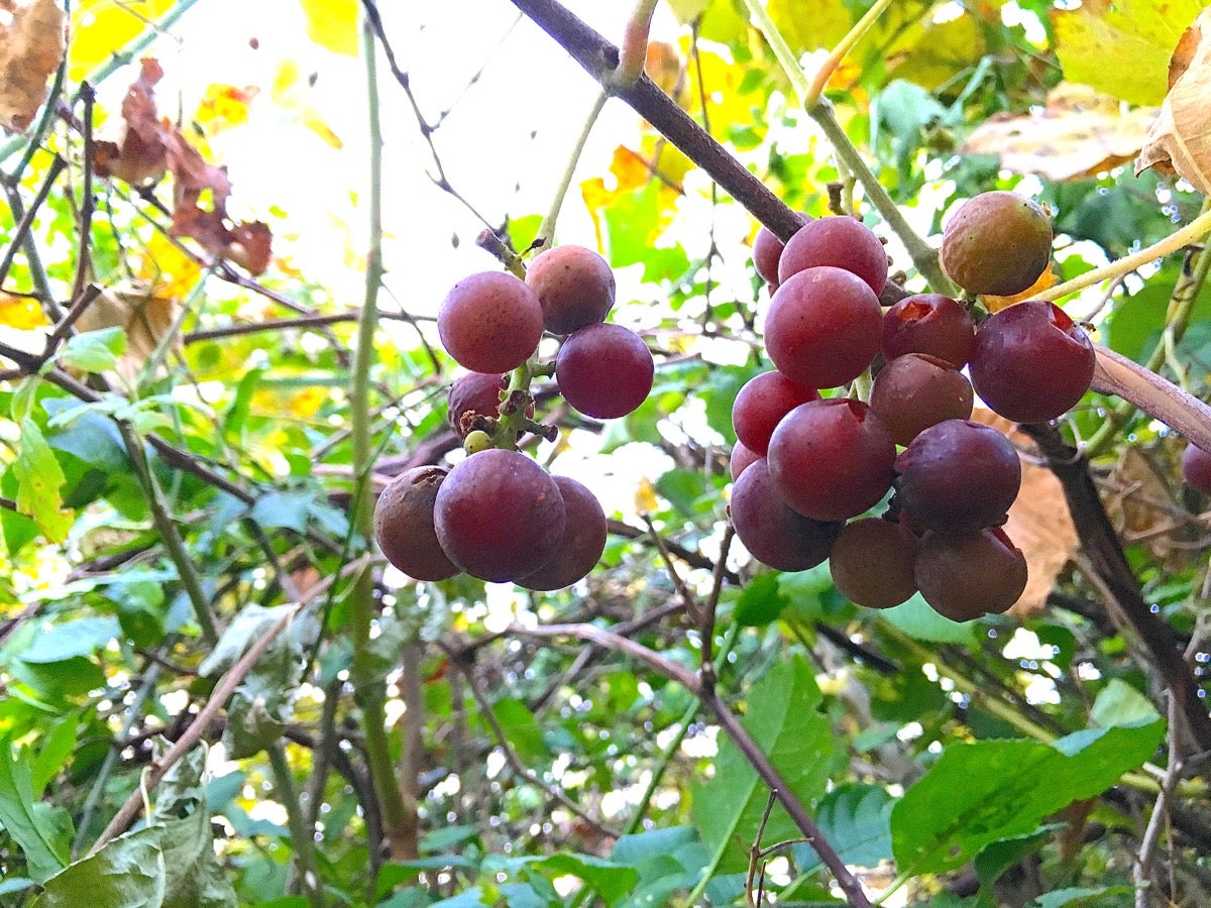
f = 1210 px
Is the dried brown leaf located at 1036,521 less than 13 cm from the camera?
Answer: no
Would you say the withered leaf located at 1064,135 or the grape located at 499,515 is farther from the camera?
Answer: the withered leaf
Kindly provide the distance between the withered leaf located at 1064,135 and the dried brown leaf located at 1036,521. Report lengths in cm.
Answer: 8.9 cm
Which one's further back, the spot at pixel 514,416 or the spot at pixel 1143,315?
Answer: the spot at pixel 1143,315
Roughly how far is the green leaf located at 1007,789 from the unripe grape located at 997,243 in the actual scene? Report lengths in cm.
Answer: 10.6 cm
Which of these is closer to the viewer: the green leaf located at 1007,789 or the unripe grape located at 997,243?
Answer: the unripe grape
